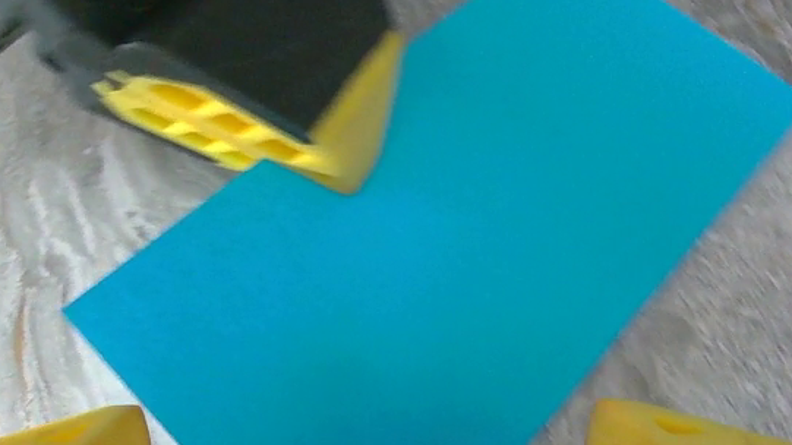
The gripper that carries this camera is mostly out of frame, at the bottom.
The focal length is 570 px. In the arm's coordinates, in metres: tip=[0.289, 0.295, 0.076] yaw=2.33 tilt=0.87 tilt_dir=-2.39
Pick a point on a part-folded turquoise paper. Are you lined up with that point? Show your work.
Part-folded turquoise paper: at (353, 356)
Spot straight below the gripper: (369, 442)
Offset right in the image ≈ -0.004 m
Offset up in the image ≈ 0.019 m
Image right, in the arm's axes = (cos(yaw), sin(yaw)) = (cos(2.33), sin(2.33)) = (-0.688, 0.725)
Image up, in the arm's axes = (-sin(yaw), cos(yaw)) = (-0.725, -0.688)
Move = offset right · image right + offset up · image up = -0.004 · (-0.688, 0.725) + 0.019 · (-0.725, -0.688) = (-0.011, -0.016) m
Target = tip + move = (0.289, 0.295) + (-0.011, -0.016) = (0.278, 0.279) m
Length of the move = √((-0.011)² + (-0.016)²) = 0.019 m
Lined up (within 0.02 m)? 0.019 < 0.02, so yes
